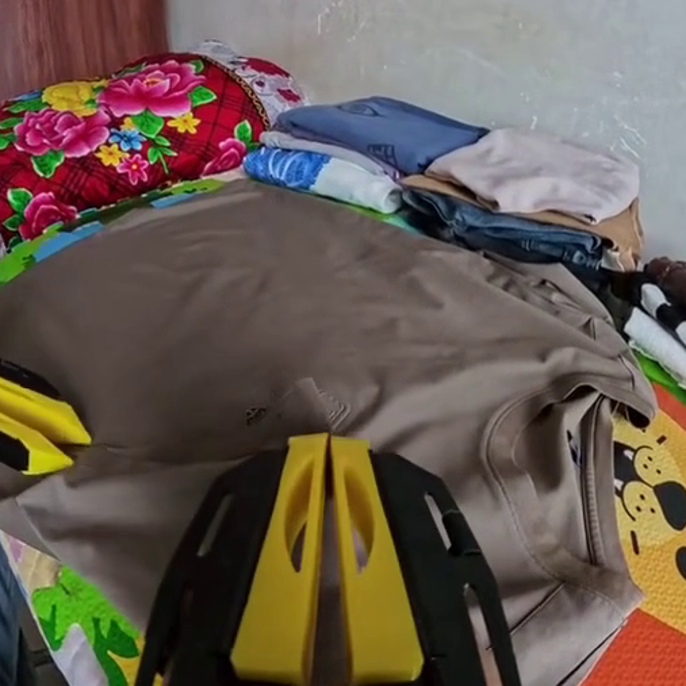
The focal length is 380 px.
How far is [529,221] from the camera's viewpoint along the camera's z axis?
1.805 feet

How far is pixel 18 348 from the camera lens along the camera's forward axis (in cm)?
40.3

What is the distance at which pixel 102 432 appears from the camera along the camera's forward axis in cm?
30.0

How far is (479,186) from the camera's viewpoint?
56.4 cm

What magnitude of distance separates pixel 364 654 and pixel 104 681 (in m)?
0.23

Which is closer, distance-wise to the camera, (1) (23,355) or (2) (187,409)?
(2) (187,409)

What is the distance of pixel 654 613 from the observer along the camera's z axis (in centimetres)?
18.1

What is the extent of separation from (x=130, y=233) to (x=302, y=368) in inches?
20.80

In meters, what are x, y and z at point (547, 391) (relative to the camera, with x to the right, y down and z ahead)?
(0.206, 0.040, 0.356)

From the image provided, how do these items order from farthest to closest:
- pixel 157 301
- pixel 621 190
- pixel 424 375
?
1. pixel 621 190
2. pixel 157 301
3. pixel 424 375

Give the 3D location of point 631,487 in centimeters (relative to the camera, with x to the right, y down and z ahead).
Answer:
(26.9, 11.4, 27.7)

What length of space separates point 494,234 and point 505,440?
0.38 m

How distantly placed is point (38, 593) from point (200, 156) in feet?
3.33

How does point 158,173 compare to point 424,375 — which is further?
point 158,173

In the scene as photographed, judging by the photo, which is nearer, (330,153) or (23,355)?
(23,355)

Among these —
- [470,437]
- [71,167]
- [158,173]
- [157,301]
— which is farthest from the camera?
[158,173]

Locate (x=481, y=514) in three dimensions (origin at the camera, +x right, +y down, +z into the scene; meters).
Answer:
(0.103, 0.121, 0.250)

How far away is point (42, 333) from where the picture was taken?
0.42m

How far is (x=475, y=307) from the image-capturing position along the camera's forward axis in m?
0.47

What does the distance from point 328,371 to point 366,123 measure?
676 millimetres

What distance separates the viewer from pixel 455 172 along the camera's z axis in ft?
1.99

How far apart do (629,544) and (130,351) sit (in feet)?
1.71

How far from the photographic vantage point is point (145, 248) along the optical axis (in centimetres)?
60.7
